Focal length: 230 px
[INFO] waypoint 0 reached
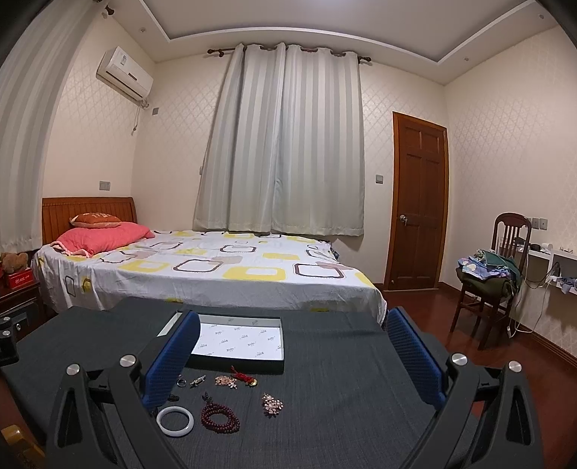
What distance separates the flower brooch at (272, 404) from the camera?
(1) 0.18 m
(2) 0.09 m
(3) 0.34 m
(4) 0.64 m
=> 3
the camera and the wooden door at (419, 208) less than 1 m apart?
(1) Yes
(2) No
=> 2
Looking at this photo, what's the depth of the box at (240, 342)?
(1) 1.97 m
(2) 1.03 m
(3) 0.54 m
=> 3
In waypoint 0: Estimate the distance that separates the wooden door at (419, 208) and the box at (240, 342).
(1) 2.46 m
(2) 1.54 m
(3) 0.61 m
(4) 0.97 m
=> 1
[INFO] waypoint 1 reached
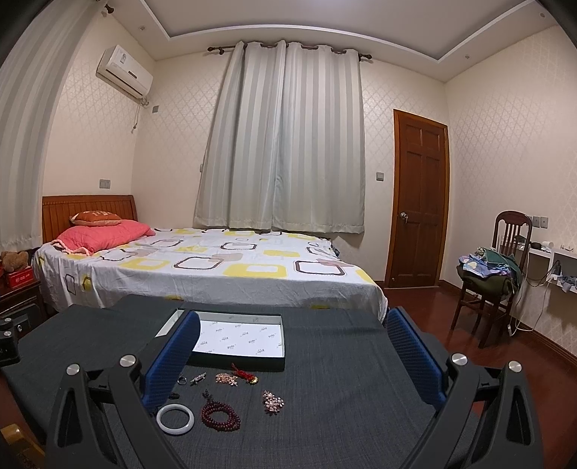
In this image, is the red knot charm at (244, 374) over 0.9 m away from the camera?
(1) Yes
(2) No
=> 2
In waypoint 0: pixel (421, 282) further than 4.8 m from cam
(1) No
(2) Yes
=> 1
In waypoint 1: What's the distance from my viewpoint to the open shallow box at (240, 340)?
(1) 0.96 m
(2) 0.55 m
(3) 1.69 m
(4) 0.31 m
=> 2
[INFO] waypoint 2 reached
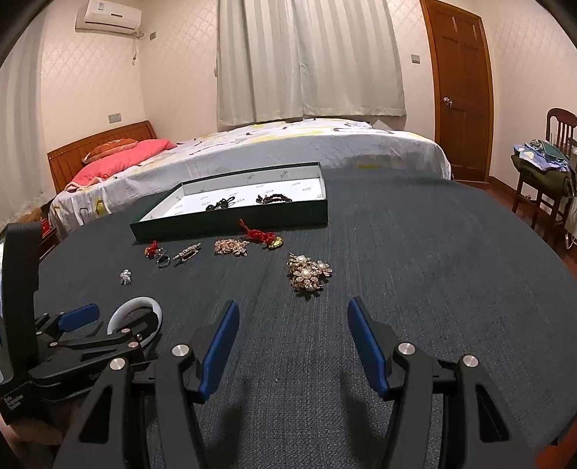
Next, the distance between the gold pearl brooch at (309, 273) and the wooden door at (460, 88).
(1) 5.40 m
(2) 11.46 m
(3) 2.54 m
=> 3
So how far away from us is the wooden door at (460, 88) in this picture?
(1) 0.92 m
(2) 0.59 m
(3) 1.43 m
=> 3
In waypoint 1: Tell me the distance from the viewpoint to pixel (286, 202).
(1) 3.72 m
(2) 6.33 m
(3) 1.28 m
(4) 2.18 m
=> 4
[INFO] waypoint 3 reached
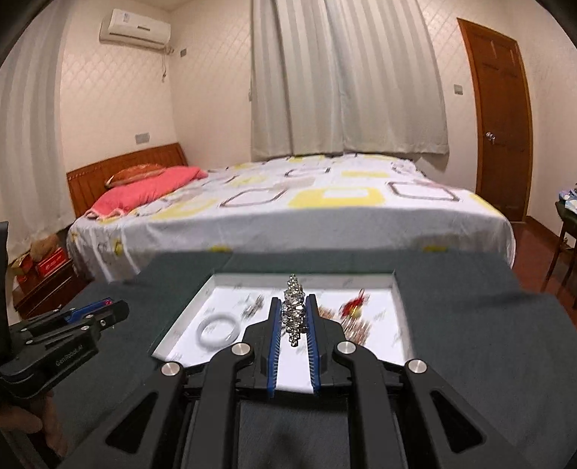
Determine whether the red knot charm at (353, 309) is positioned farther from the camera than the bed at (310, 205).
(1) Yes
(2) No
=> 2
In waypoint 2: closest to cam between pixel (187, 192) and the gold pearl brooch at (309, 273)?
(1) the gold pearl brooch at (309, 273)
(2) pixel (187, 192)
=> 1
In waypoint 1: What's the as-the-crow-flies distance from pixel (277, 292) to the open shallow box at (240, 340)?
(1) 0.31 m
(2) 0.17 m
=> 1
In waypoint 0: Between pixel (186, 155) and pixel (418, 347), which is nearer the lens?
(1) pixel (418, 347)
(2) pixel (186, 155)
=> 1
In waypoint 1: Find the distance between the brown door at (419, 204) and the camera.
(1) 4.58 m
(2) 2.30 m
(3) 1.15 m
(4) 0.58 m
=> 2
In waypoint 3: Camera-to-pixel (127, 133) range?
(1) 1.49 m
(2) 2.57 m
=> 1
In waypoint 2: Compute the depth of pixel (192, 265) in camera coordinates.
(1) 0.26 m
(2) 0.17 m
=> 1
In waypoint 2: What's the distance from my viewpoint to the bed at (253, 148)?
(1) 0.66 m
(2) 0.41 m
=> 1
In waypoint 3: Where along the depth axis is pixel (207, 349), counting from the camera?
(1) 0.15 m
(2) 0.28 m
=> 2
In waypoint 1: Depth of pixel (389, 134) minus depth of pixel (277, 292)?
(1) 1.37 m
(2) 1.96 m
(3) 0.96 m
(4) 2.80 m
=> 1
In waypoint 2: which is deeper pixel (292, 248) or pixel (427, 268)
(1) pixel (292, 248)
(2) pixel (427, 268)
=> 1
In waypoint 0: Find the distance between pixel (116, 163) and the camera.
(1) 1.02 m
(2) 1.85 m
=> 2
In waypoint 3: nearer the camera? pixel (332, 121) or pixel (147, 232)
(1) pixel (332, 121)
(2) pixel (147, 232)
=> 2
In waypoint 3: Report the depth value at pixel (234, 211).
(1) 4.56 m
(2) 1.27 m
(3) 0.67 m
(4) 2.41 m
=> 3
